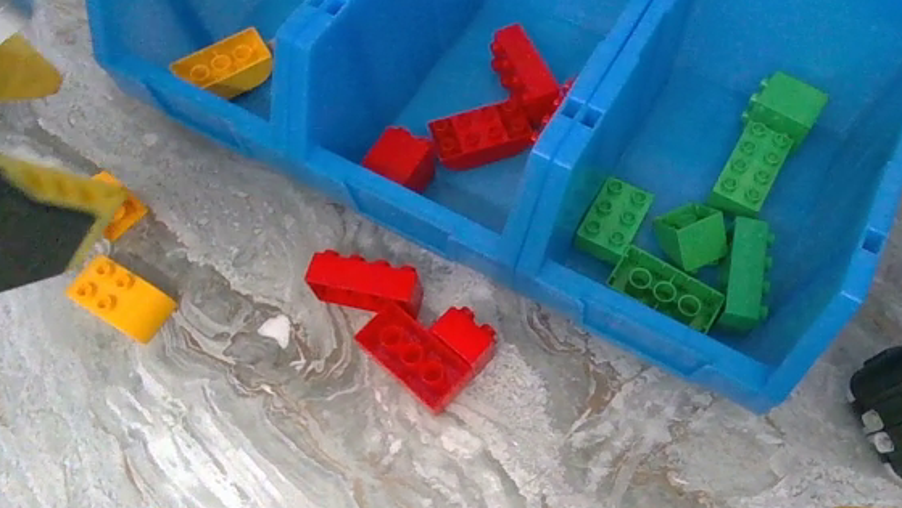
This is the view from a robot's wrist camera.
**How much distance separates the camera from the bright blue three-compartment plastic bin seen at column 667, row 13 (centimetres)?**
roughly 33.5 centimetres

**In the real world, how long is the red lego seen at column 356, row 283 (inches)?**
roughly 2.6 inches

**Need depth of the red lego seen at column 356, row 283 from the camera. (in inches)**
roughly 14.3 inches

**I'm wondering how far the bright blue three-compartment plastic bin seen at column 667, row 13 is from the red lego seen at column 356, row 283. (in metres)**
roughly 0.226 metres

